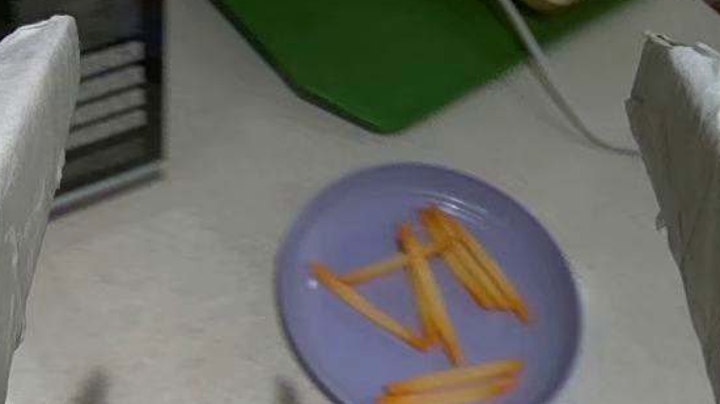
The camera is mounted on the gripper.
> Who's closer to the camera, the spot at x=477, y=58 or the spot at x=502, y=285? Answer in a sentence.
The spot at x=502, y=285 is closest.
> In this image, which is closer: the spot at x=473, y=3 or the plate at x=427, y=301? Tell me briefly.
Looks like the plate at x=427, y=301.
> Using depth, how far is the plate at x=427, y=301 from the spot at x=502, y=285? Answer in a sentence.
I'd say 5.3 cm.
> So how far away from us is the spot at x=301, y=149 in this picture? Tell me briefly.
About 61.2 cm from the camera.
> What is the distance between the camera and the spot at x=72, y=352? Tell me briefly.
Roughly 51.5 cm from the viewpoint.
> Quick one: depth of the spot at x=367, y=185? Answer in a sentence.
Its depth is about 58.1 cm.
